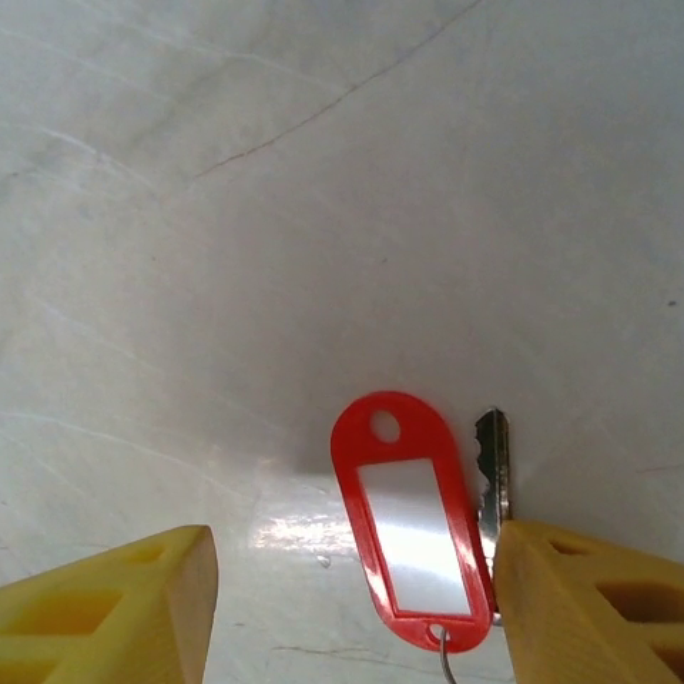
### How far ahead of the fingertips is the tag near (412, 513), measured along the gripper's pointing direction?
0.3 in

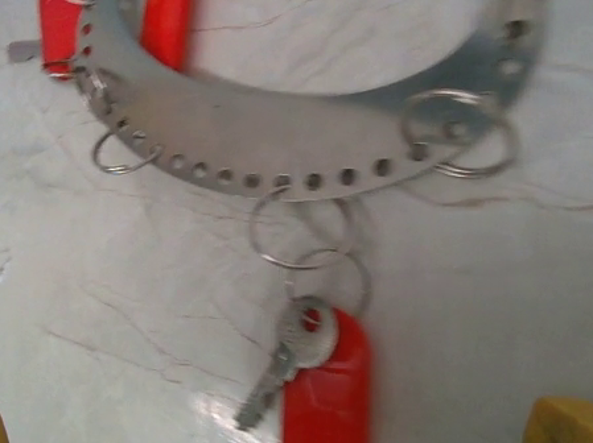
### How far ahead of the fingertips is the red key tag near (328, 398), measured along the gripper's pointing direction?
0.7 in

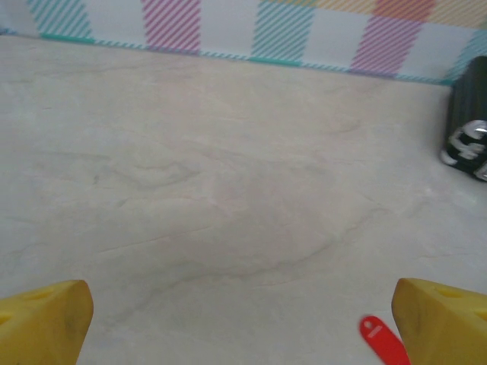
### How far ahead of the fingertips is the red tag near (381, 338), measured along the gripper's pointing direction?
3.5 in

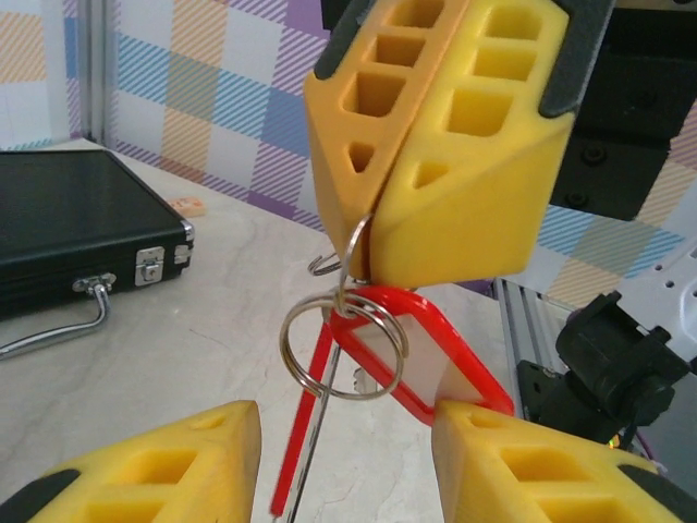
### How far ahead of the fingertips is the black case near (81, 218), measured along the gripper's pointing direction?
11.9 in

